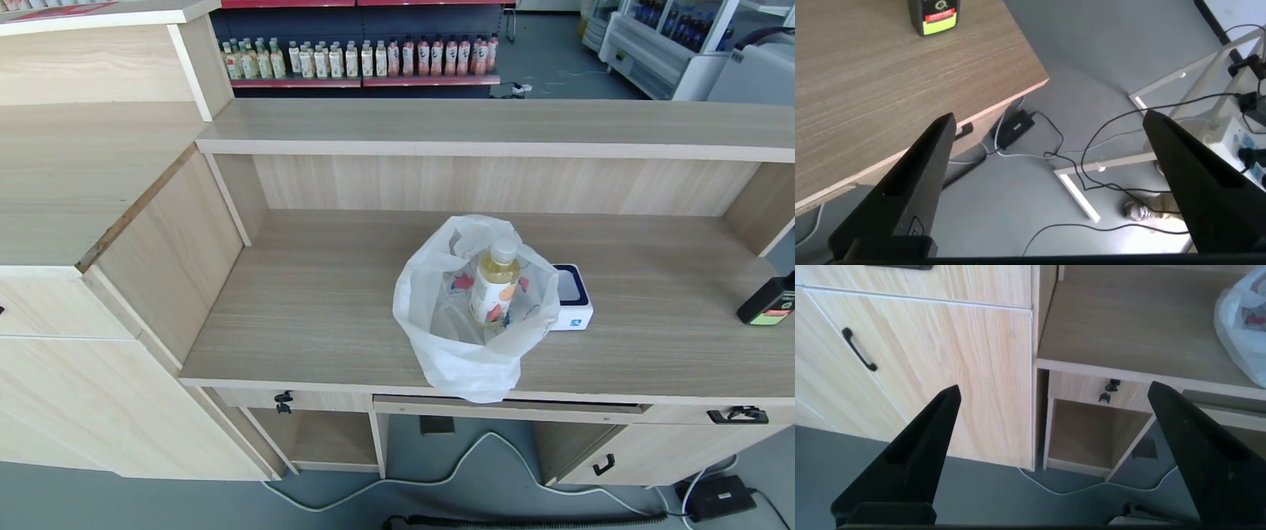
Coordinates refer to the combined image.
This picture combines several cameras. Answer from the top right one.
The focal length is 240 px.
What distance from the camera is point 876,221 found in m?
0.07

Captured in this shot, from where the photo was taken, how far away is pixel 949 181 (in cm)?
96.0

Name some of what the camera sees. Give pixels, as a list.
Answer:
- grey floor (1104, 87)

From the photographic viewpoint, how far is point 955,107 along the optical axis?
31.6 cm

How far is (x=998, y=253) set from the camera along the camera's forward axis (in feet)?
3.15

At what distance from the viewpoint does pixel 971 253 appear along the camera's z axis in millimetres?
932
